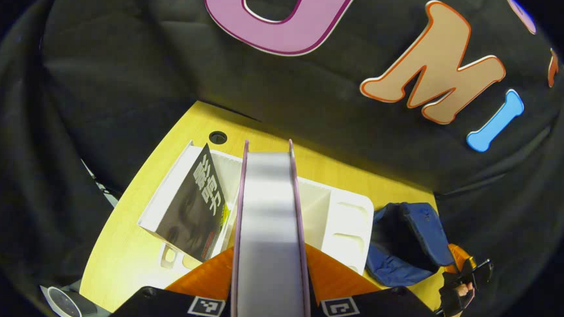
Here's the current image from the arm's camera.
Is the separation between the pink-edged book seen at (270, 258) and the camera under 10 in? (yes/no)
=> yes
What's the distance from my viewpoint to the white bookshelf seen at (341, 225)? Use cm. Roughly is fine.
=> about 35 cm
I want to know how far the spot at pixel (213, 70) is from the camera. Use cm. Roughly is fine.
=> about 47 cm
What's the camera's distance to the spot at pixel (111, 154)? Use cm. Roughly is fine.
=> about 57 cm
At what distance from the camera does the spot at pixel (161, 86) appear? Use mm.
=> about 512 mm
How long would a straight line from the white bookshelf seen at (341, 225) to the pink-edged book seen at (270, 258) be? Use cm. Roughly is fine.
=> about 29 cm
